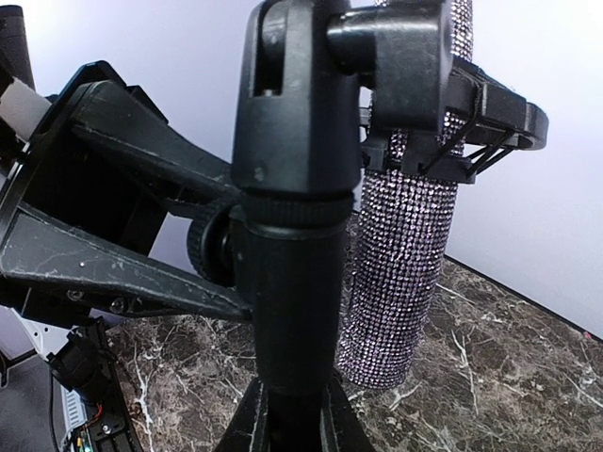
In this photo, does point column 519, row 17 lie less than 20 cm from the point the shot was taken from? No
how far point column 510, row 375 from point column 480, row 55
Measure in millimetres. 549 mm
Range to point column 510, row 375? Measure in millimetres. 404 mm
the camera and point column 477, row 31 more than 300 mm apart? Yes
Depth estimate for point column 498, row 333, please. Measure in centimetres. 47.8 cm
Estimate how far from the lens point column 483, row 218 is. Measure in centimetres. 58.7 cm
